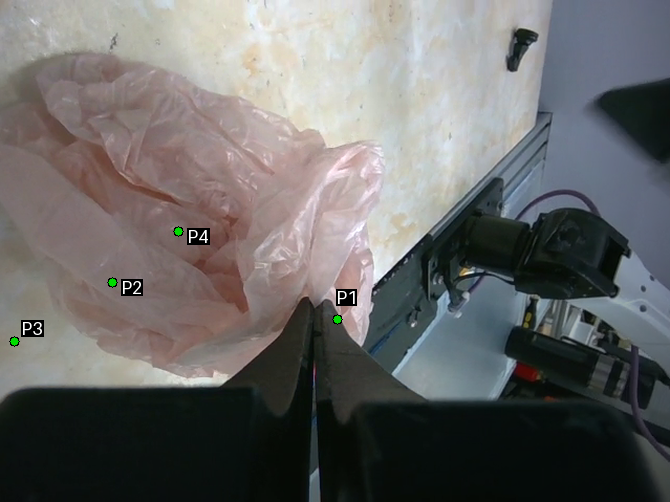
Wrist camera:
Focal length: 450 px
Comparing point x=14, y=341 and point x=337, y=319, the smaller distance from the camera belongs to point x=337, y=319.
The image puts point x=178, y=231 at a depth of 15.0 cm.
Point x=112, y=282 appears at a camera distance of 13.9 cm.
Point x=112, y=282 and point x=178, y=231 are 2.6 cm apart.
